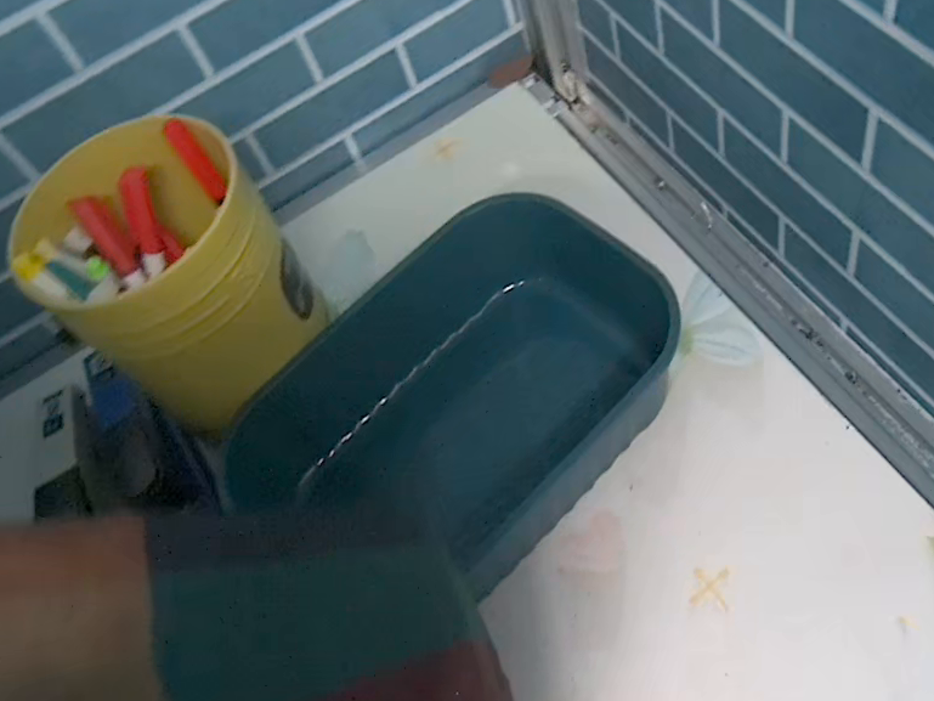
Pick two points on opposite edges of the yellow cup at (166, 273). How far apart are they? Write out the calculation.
True size ≈ 11.2 cm
Edges: (94, 351), (252, 182)
Size in pixels = √((252 − 94)² + (351 − 182)²) = 231 px
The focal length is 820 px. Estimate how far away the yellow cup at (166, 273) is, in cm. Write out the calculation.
Depth = focal length × true size ÷ size in pixels = 820 × 11.2 ÷ 231 = 39.8 cm
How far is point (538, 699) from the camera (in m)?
0.43
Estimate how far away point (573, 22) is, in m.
0.64
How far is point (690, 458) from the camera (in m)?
0.48
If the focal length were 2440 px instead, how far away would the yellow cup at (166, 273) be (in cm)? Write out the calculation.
Depth = focal length × true size ÷ size in pixels = 2440 × 11.2 ÷ 231 = 118.3 cm
